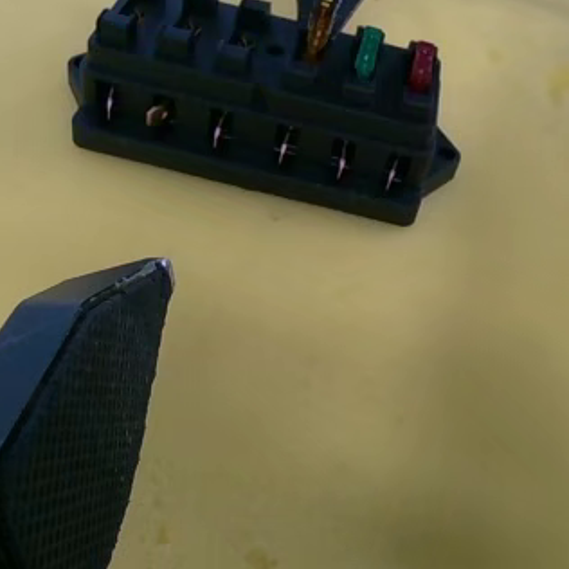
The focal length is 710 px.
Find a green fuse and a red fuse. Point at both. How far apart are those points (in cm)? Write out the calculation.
Green fuse: pixel (371, 36), depth: about 18.4 cm
Red fuse: pixel (424, 51), depth: about 18.5 cm
Offset in the image plane: about 1.4 cm
Depth offset = 18.5 - 18.4 = 0.1 cm
Distance = sqrt(offset in the image plane^2 + depth offset^2) = sqrt(1.4^2 + 0.1^2) = 1.4 cm
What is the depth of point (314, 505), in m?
0.139
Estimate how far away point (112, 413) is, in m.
0.080
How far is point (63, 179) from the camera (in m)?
0.192
